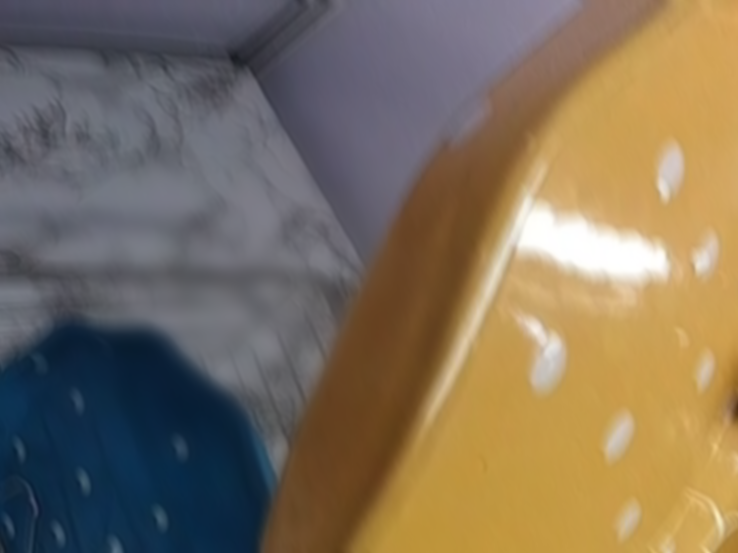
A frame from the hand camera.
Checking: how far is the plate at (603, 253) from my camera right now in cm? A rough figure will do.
Somewhere near 11 cm.

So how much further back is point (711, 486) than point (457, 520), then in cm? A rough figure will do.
Around 7 cm, I think.

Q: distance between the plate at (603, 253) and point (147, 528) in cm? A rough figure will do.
Just about 25 cm.

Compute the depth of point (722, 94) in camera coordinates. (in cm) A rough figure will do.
12 cm or so.

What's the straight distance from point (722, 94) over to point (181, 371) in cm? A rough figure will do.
approx 23 cm

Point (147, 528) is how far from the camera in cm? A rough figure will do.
Point (147, 528) sits about 28 cm away.

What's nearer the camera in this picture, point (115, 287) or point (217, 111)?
Point (115, 287), I think.

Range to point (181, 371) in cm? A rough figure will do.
Somewhere near 29 cm.

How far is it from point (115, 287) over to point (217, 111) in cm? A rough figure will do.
30 cm or so.

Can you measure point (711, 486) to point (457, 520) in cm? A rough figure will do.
~11 cm

